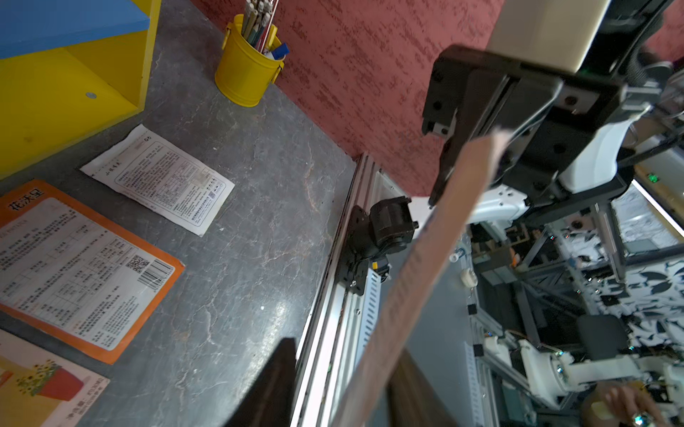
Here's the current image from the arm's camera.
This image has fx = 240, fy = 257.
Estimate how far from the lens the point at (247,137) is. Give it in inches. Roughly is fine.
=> 18
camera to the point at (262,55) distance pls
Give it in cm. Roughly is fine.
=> 41
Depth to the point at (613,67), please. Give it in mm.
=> 185
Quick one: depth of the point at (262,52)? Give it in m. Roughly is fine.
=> 0.43
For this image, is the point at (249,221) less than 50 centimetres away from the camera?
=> Yes
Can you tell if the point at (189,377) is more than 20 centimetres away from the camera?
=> Yes
